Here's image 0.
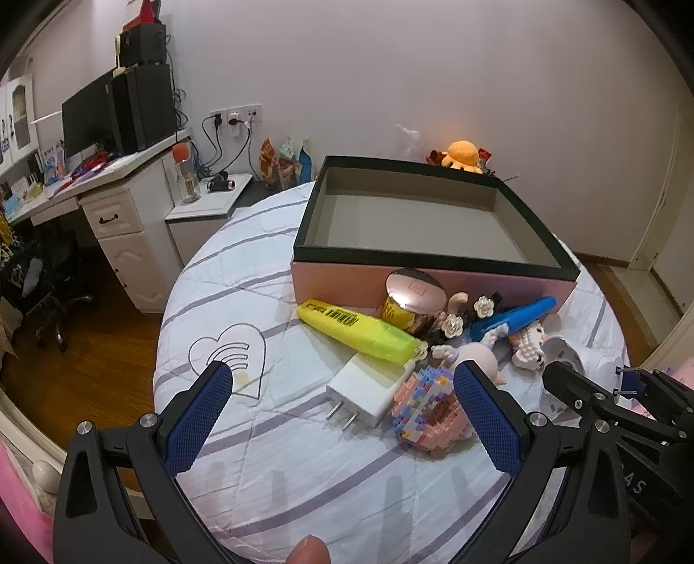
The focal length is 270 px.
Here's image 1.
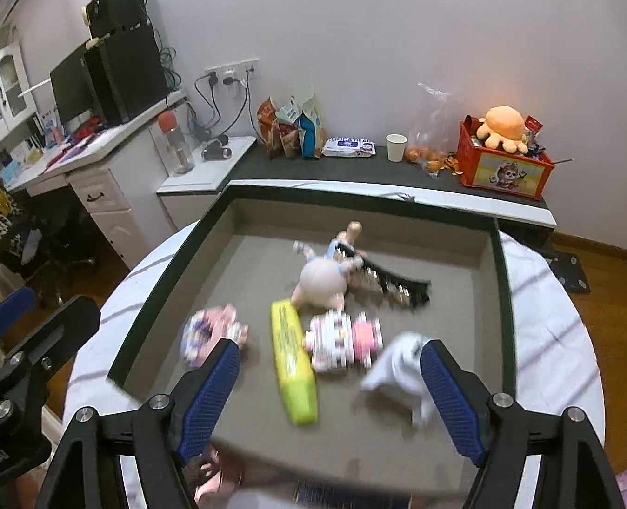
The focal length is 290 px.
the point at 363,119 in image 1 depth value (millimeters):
1019
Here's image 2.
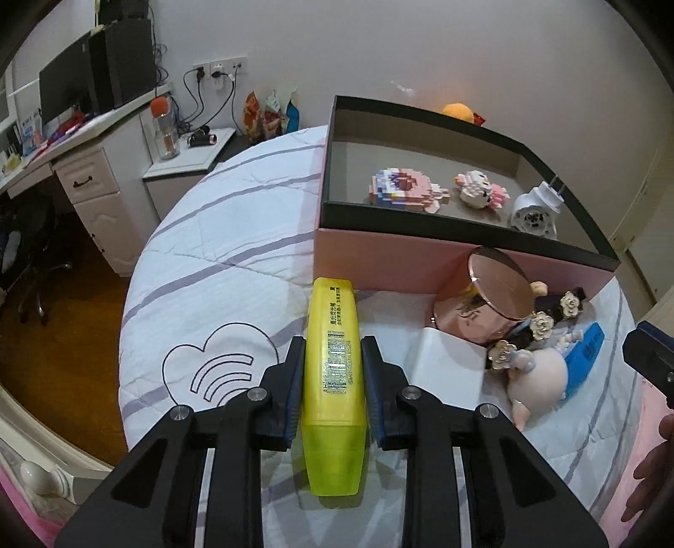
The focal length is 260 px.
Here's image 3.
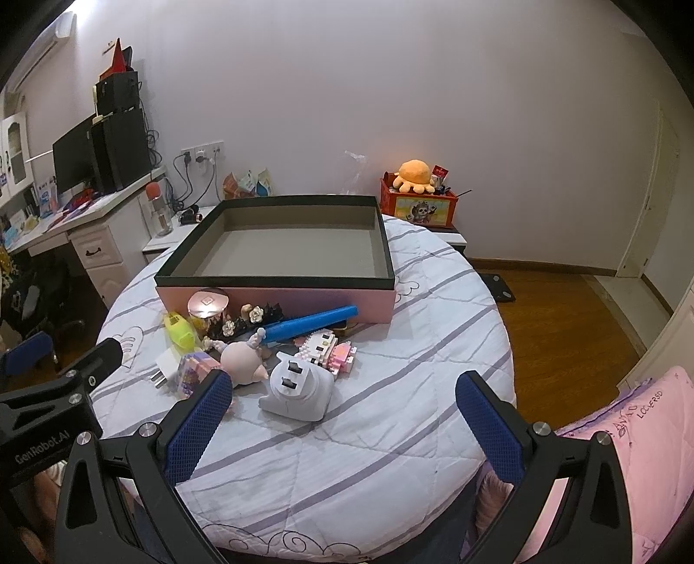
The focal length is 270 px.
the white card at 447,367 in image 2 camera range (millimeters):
109
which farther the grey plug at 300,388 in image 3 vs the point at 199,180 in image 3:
point at 199,180 in image 3
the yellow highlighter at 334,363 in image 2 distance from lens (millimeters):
104
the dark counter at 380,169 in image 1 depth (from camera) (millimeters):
963
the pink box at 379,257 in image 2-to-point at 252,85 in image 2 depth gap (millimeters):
718
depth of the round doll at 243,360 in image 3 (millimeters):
225
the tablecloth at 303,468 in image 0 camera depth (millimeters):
134
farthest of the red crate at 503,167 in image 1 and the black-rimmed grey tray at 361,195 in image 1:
red crate
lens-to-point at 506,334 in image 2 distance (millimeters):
112
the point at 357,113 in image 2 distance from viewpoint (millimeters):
271
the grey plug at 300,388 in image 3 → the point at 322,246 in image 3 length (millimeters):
268
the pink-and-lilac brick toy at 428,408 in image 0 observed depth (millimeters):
138
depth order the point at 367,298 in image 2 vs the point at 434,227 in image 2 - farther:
point at 367,298 in image 2
